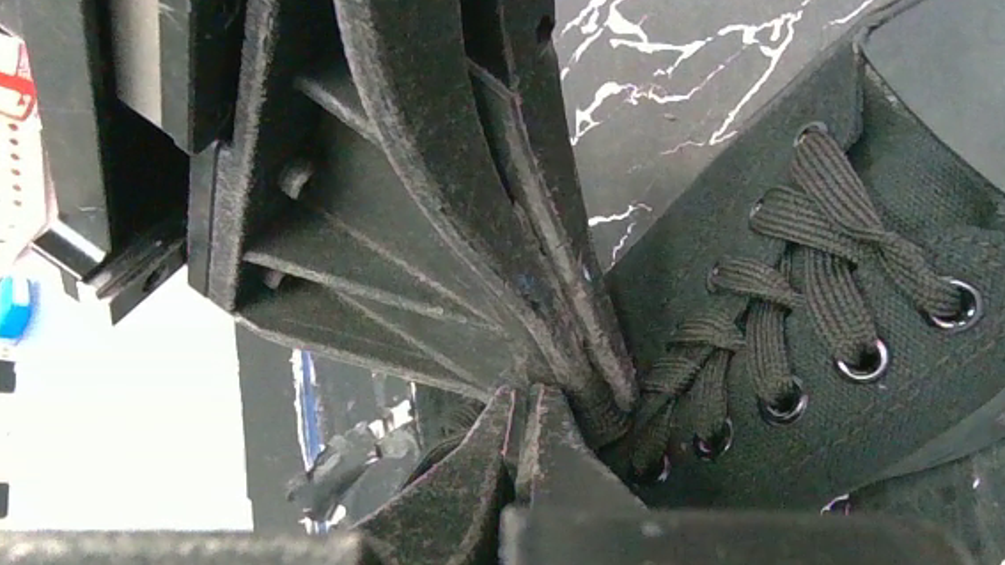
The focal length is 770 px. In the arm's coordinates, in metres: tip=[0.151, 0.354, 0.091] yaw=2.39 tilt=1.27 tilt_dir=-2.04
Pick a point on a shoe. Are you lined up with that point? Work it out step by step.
Shoe: at (965, 218)
Where the gripper would land if it went straight down: (721, 436)
Error right in the image ≈ 0.075 m
Error up in the image ≈ 0.026 m
Image right, in the arm's axes = (cos(yaw), sin(yaw)) = (cos(2.39), sin(2.39)) = (-0.731, 0.683)
Image up, in the arm's axes = (-sin(yaw), cos(yaw)) = (-0.683, -0.731)
Move = error right · image right + error up · image up = 0.075 · (-0.731, 0.683) + 0.026 · (-0.683, -0.731) = (-0.073, 0.032) m
Goal = tip + move = (0.151, 0.354) + (-0.073, 0.032) = (0.078, 0.386) m
Distance to move = √((-0.073)² + 0.032²) = 0.080 m
Lined up (within 0.02 m)? 0.080 ≥ 0.02, so no
